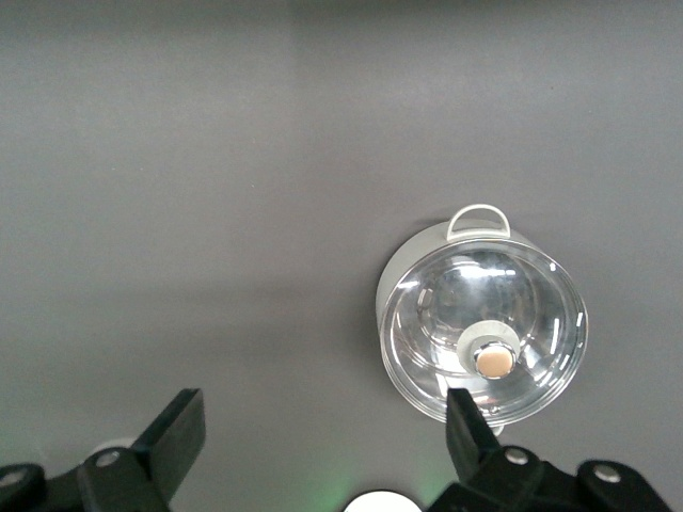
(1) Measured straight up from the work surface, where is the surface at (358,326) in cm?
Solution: 0.0
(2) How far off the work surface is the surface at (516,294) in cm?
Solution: 4.9
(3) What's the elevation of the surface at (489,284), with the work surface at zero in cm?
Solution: 2.6
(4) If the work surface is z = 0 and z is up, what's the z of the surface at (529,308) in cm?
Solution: 6.2
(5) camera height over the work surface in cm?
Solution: 58.8
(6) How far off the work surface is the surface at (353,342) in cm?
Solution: 0.0
